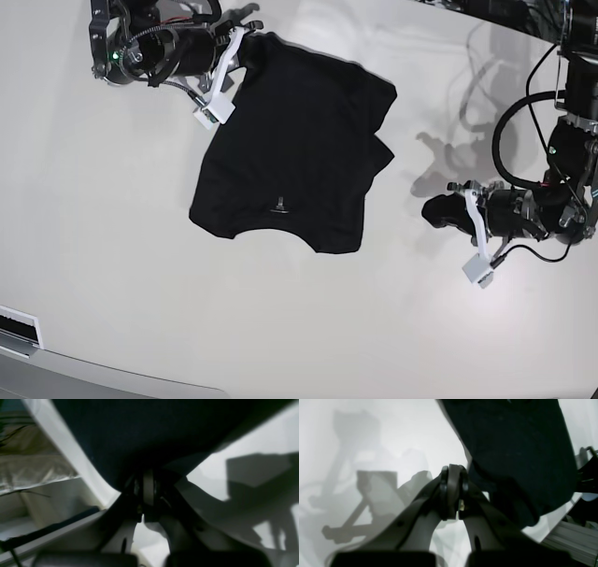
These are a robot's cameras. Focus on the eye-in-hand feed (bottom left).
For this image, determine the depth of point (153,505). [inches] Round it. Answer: Approx. 4 in.
